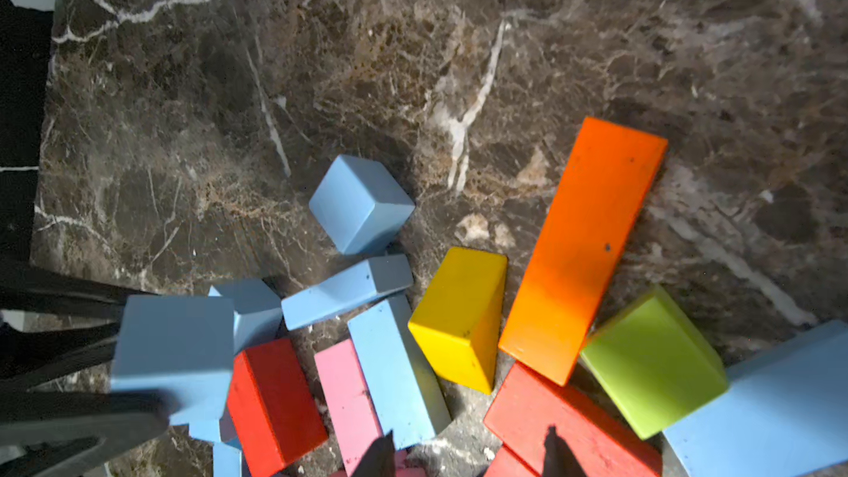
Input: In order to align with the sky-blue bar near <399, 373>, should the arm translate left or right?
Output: Should be left.
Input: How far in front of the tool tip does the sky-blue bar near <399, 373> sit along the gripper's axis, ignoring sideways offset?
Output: 7.1 centimeters in the pointing direction.
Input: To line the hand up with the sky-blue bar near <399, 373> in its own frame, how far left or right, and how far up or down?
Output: It's 3.0 centimeters left and 4.8 centimeters down.
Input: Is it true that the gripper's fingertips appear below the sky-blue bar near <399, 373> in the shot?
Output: Yes.
